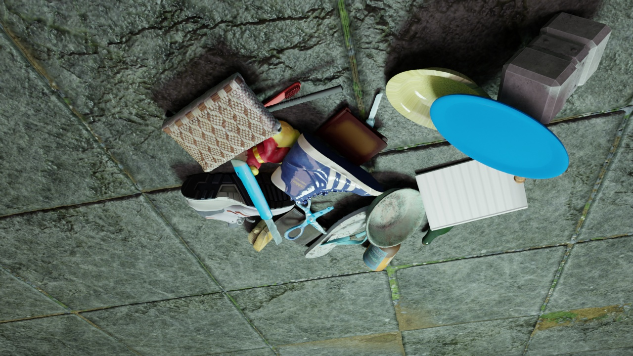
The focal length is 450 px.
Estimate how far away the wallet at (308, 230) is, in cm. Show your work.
Edge pixels: (284, 214), (308, 243)
True size across the line of sight ≈ 9.0 cm
Size in the image = √((308 − 284)² + (243 − 214)²) = 38 px
Depth = focal length × true size / size in the image = 450 × 9.0 / 38 = 106.6 cm
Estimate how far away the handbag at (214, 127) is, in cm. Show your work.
Edge pixels: (185, 150), (259, 100)
True size across the line of sight ≈ 15.4 cm
Size in the image = √((259 − 185)² + (150 − 100)²) = 89 px
Depth = focal length × true size / size in the image = 450 × 15.4 / 89 = 77.9 cm
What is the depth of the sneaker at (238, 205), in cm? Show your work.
Edge pixels: (186, 199), (292, 200)
True size across the line of sight ≈ 23.0 cm
Size in the image = √((292 − 186)² + (200 − 199)²) = 106 px
Depth = focal length × true size / size in the image = 450 × 23.0 / 106 = 97.6 cm
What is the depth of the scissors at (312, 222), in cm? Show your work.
Edge pixels: (310, 198), (297, 238)
True size across the line of sight ≈ 9.7 cm
Size in the image = √((310 − 297)² + (238 − 198)²) = 42 px
Depth = focal length × true size / size in the image = 450 × 9.7 / 42 = 103.9 cm
